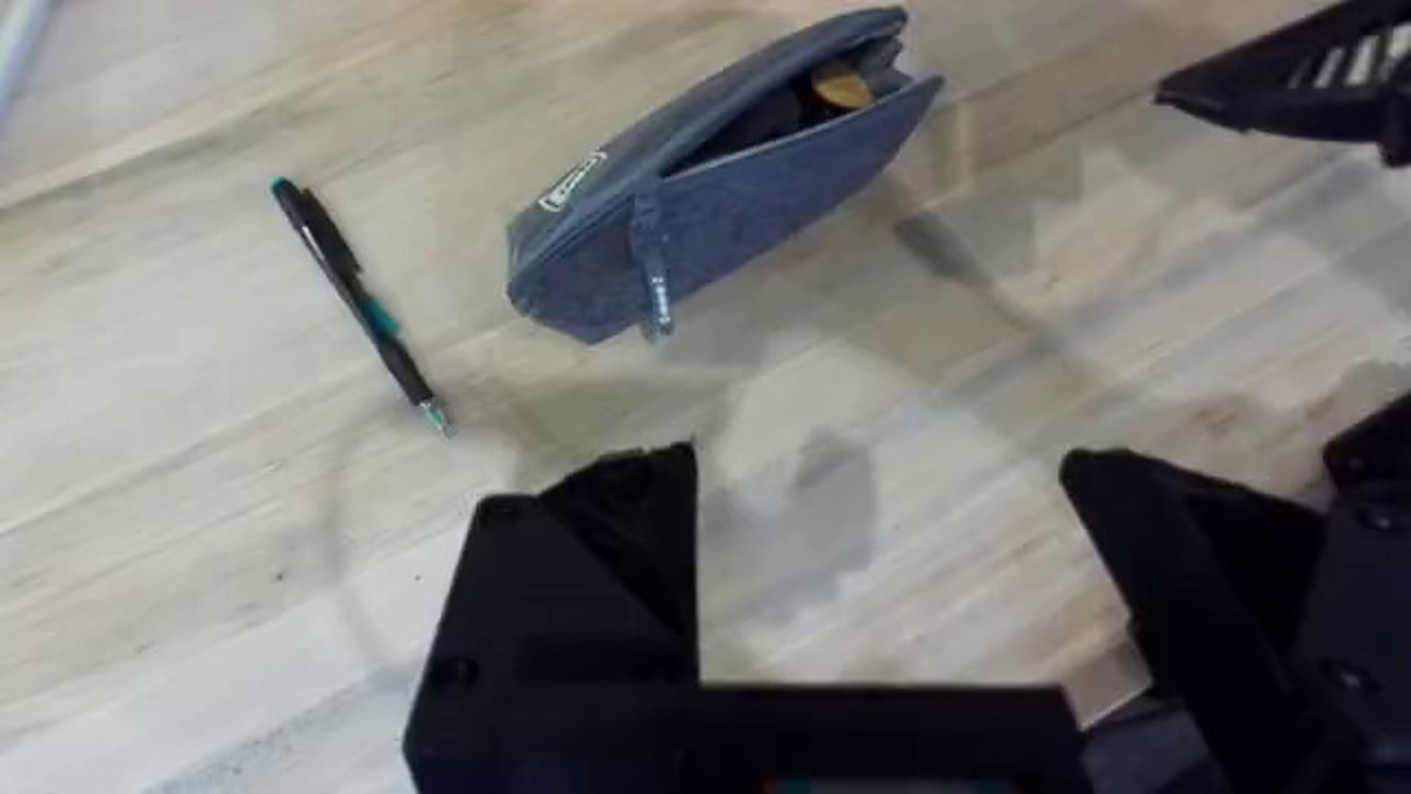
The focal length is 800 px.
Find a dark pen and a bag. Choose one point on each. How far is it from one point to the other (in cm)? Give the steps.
Dark pen: pixel (311, 221), depth ~ 39.2 cm
Bag: pixel (752, 155), depth ~ 34.4 cm
Gap in the image plane ~ 21.3 cm
Depth gap = 39.2 - 34.4 = 4.8 cm
Distance = sqrt(gap in the image plane**2 + depth gap**2) = sqrt(21.3**2 + 4.8**2) = 21.8 cm
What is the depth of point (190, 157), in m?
0.390
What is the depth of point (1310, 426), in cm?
50.0
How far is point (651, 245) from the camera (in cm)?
35.2
